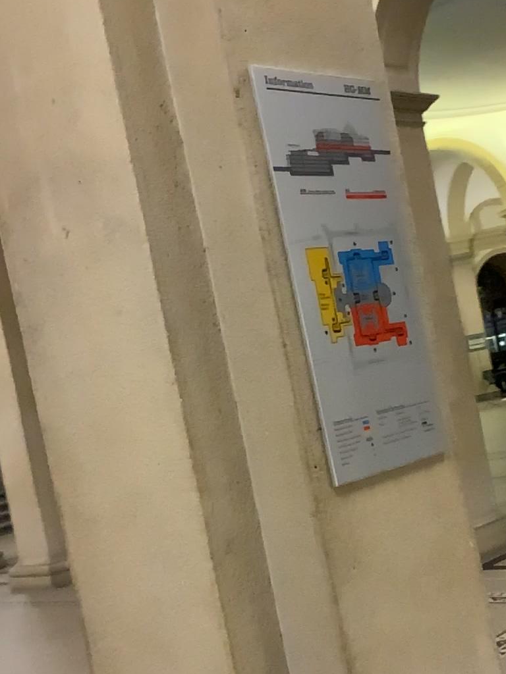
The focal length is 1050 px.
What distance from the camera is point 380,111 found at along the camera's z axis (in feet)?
8.30

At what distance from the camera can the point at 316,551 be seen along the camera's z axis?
7.20ft

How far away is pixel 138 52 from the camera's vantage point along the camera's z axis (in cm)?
229

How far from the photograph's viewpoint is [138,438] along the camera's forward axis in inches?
91.9

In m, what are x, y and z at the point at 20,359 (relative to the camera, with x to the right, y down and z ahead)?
(-0.56, 0.05, 2.61)

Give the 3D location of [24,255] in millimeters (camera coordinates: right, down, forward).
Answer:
(-541, -193, 2568)

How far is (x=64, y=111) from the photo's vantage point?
2.40 m

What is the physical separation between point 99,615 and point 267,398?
2.30 ft

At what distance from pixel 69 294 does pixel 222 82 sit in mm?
598

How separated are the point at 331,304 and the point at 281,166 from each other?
32 cm

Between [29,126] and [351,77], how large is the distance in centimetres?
75

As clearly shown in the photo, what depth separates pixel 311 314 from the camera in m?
2.26

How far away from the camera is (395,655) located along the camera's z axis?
226 centimetres

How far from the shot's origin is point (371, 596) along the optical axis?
7.41 feet

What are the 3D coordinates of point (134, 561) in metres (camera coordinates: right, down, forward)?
(-0.27, 0.51, 2.39)

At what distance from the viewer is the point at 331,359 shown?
2.28m
